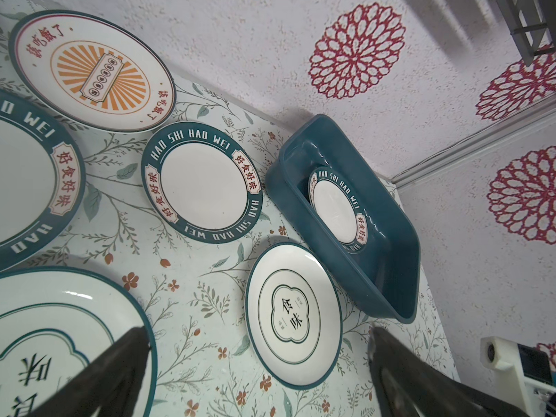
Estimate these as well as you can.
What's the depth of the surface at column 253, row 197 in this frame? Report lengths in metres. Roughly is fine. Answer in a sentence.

The surface at column 253, row 197 appears at a camera distance of 0.37 metres.

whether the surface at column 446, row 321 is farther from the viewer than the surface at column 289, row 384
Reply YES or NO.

YES

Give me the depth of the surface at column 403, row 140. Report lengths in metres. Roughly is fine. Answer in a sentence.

Looking through the camera, the surface at column 403, row 140 is about 0.68 metres away.

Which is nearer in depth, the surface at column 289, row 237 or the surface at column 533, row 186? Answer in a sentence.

Checking the surface at column 289, row 237 against the surface at column 533, row 186, the one with less depth is the surface at column 289, row 237.

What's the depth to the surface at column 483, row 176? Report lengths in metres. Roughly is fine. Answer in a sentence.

The range from the camera to the surface at column 483, row 176 is 0.68 metres.

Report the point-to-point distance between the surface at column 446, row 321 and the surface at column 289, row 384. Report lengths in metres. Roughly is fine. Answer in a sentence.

Between the surface at column 446, row 321 and the surface at column 289, row 384, the distance is 0.59 metres.

